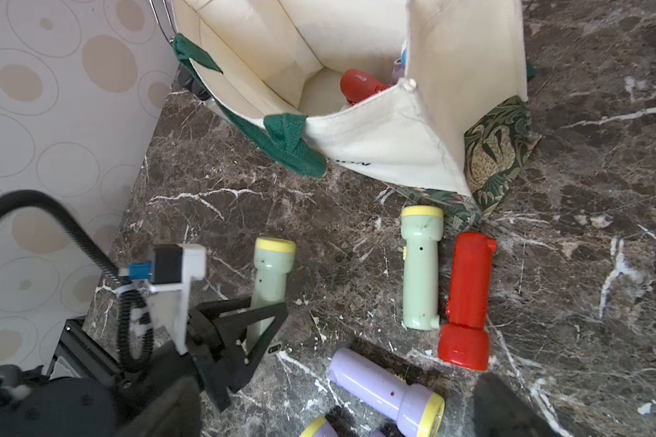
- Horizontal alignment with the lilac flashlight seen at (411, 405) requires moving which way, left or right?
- Should be right.
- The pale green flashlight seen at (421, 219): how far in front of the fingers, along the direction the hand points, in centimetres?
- 23.6 cm.
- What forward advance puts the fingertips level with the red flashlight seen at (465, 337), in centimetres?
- Still 15.3 cm.
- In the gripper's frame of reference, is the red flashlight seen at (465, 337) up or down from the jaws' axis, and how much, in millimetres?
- In the gripper's own frame, the vertical correction needed to align with the red flashlight seen at (465, 337) is 140 mm down.
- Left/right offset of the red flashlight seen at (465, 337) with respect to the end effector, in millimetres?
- It's 118 mm to the right.
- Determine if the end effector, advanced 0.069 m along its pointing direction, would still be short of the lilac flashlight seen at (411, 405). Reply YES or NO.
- YES.
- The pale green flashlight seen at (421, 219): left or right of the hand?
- Right for the pale green flashlight seen at (421, 219).
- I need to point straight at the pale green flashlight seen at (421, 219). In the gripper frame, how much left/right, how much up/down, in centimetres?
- Move 8.8 cm to the right and 6.8 cm down.
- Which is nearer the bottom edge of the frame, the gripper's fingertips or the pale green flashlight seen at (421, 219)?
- The gripper's fingertips are nearer the bottom of the frame than the pale green flashlight seen at (421, 219).
